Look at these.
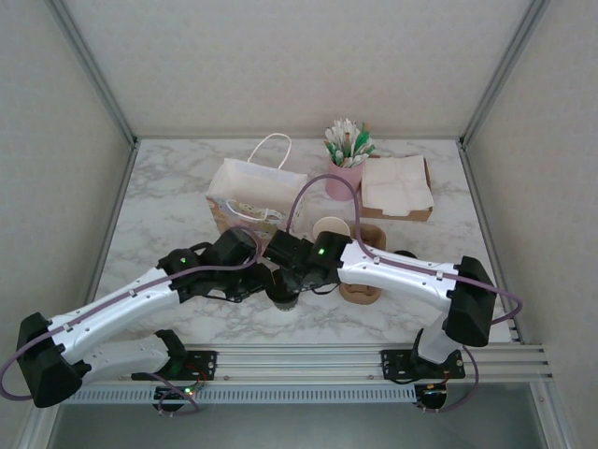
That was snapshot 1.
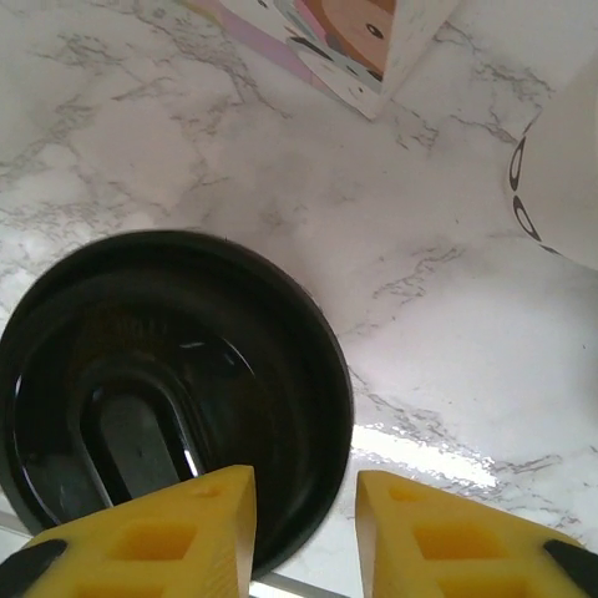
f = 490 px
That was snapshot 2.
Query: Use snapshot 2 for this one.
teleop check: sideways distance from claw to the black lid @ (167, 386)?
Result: About 29 mm to the left, I think.
